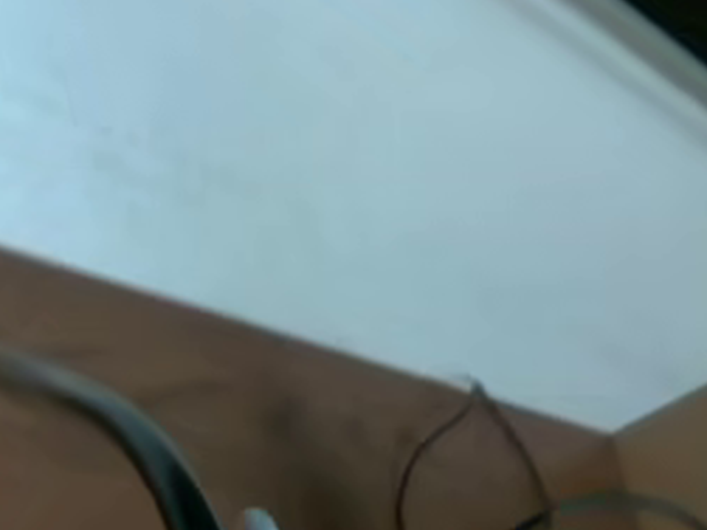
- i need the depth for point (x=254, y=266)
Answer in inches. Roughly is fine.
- about 29 in
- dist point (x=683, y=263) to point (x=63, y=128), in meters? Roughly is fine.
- about 0.57 m
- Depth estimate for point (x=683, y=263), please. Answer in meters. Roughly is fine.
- about 0.86 m
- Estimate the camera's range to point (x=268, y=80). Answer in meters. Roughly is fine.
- about 0.57 m
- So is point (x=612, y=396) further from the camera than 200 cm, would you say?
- no
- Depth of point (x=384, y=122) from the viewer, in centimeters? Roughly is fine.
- about 62 cm
